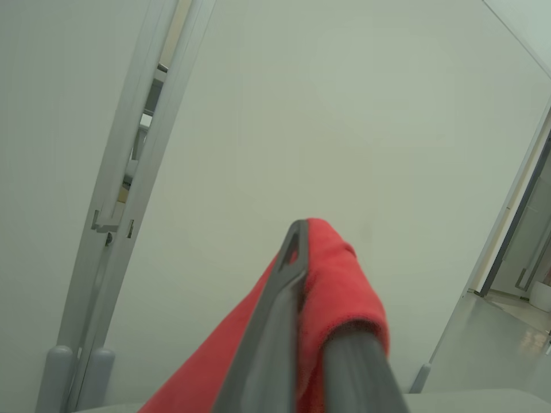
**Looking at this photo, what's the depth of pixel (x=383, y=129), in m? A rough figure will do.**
In this image, the depth of pixel (x=383, y=129) is roughly 0.62m.

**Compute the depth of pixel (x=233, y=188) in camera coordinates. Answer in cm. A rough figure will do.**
From the viewpoint of this photo, pixel (x=233, y=188) is 55cm away.

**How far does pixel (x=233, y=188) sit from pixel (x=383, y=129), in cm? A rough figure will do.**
Pixel (x=233, y=188) lies at a distance from pixel (x=383, y=129) of about 36cm.

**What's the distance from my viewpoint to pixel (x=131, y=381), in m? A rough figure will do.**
Looking through the camera, pixel (x=131, y=381) is about 0.58m away.

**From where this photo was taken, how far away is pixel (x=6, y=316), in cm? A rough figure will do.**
The distance between the lens and pixel (x=6, y=316) is 49cm.

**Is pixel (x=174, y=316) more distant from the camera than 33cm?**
yes

